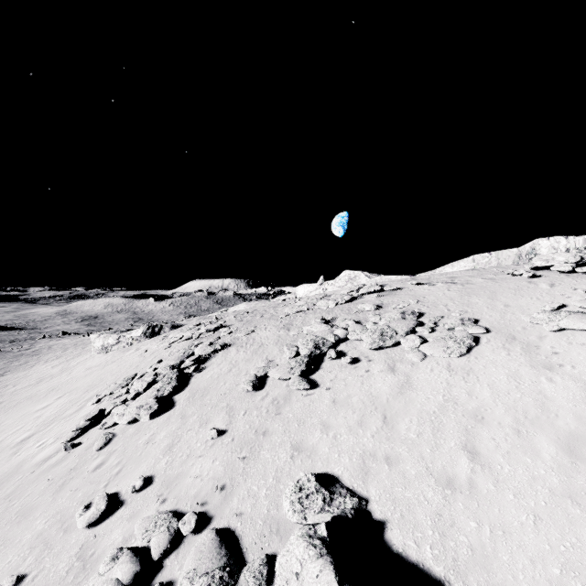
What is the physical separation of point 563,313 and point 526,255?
49.8 ft

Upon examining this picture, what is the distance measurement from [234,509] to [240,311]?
26.4 metres

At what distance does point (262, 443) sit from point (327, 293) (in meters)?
19.7

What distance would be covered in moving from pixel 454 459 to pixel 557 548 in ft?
7.43

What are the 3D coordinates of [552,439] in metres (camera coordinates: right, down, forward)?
(6.52, 3.67, 7.36)

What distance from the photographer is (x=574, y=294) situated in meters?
12.8

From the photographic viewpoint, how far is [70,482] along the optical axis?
1042 cm

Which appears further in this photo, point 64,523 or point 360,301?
point 360,301

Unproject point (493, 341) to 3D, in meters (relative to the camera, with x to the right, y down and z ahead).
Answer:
(7.75, 1.90, 11.35)

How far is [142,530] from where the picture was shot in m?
7.70

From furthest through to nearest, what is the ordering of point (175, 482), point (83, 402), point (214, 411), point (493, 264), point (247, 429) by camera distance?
1. point (493, 264)
2. point (83, 402)
3. point (214, 411)
4. point (247, 429)
5. point (175, 482)

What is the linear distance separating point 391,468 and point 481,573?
2548 millimetres

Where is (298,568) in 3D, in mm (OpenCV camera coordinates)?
(114, 5271, 5613)

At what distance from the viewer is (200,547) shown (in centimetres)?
686

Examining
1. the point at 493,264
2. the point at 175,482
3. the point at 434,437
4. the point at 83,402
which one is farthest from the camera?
the point at 493,264

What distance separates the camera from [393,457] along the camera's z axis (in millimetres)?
8055

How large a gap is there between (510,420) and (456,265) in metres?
20.2

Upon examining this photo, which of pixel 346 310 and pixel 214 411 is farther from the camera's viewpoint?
pixel 346 310

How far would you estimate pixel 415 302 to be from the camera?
1641 centimetres

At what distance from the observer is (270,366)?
13.8 m

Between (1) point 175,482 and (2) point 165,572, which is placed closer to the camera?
(2) point 165,572

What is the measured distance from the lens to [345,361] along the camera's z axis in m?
12.6

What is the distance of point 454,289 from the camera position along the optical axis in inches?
661
